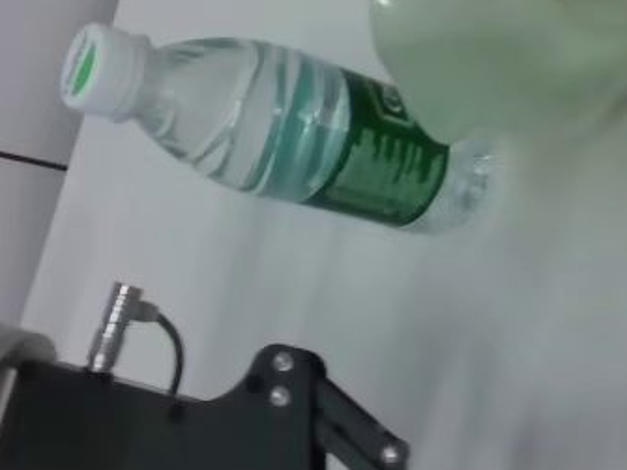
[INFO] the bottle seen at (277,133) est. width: 5.8 cm
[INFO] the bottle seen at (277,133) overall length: 17.7 cm
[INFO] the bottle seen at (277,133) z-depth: 42.3 cm
